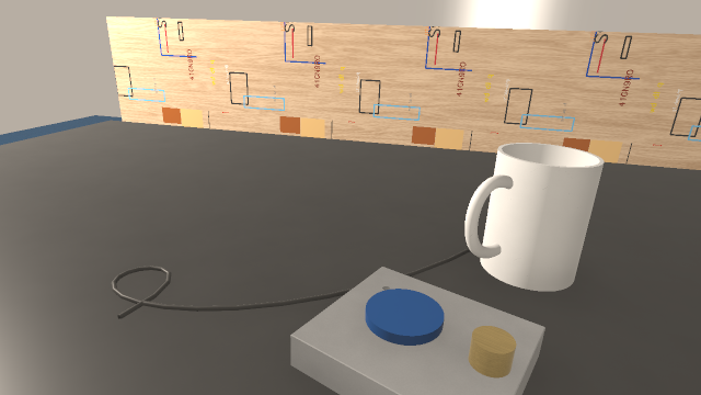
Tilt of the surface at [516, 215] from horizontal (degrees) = 90
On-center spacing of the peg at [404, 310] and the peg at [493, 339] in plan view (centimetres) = 5.6
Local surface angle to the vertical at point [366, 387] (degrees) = 0
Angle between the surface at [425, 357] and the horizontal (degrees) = 0
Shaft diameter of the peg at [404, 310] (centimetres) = 4.9
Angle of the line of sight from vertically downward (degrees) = 69
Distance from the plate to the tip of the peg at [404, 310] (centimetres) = 0.7
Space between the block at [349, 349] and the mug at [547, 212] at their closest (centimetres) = 5.4
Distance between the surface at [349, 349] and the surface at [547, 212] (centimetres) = 18.6
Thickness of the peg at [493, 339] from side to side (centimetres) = 2.3
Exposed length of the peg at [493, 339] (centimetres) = 1.6
